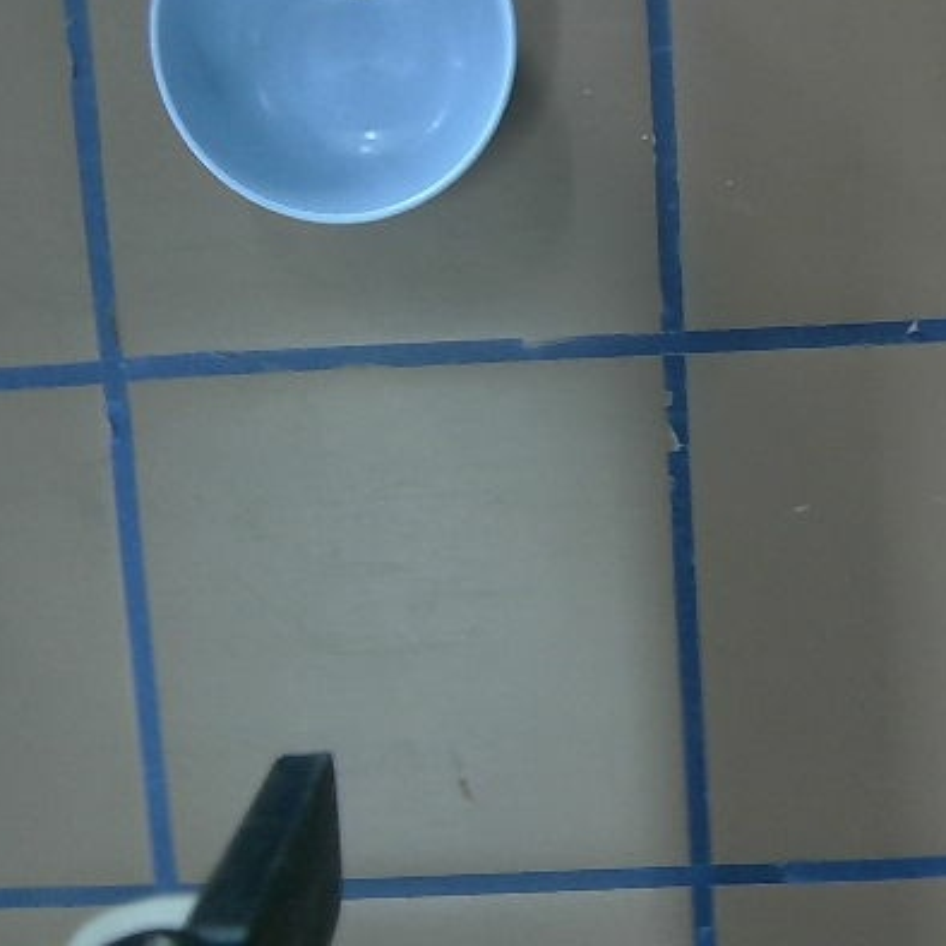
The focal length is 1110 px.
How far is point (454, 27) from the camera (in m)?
0.443
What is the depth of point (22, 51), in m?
0.466
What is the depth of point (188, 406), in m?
0.481
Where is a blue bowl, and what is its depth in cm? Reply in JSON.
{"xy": [332, 27], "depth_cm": 45.3}
